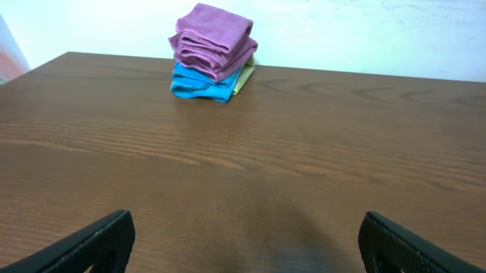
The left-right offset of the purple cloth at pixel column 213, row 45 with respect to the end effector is 5.1 centimetres to the left.
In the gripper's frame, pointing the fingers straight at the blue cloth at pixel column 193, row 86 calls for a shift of 9.5 centimetres to the left and 4.3 centimetres down.
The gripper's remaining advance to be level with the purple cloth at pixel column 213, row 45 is 35.8 centimetres.
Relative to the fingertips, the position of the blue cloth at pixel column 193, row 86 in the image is higher.
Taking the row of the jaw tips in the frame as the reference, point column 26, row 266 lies below it.
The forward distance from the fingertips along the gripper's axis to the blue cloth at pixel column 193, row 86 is 37.6 centimetres.
